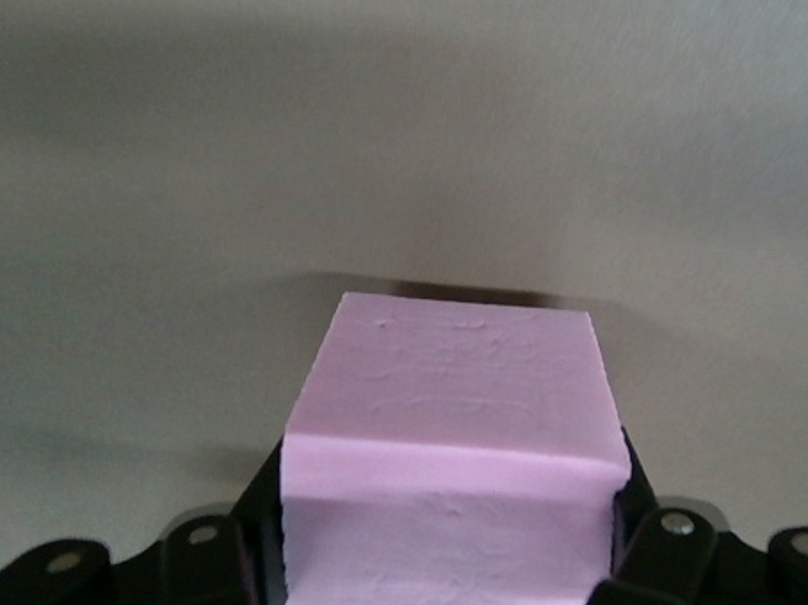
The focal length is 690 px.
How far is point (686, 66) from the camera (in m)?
0.177
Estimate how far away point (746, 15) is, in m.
0.174
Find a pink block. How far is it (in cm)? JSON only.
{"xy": [454, 454], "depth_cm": 11.9}
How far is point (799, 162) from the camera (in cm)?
18.3
